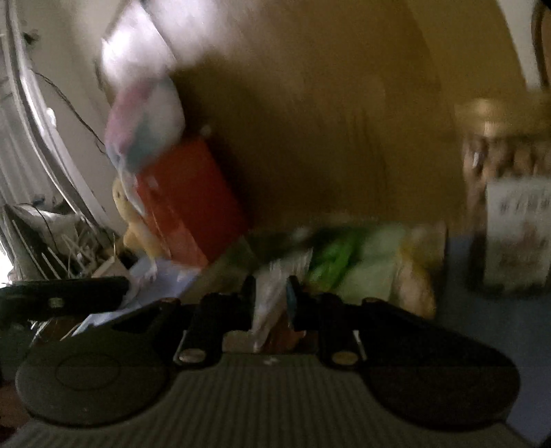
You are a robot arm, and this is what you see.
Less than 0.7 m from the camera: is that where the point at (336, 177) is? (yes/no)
Yes.
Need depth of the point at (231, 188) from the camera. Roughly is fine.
0.44 m.
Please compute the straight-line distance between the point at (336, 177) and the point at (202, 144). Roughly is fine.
0.21 m.
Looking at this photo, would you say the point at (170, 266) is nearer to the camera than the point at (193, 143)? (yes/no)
No.
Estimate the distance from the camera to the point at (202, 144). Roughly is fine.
0.37 m.
